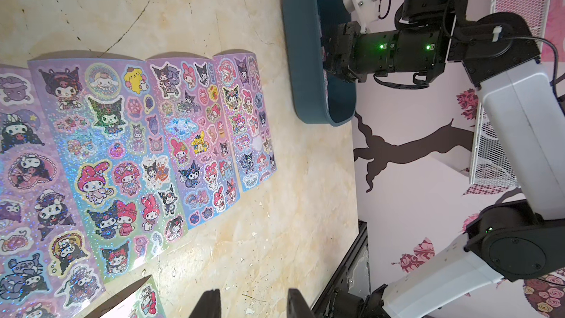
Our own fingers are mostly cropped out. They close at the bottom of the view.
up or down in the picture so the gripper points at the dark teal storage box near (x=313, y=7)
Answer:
In the picture, up.
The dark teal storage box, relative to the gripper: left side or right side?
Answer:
From what I can see, right.
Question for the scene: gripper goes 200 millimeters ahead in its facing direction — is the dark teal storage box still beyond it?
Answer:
Yes
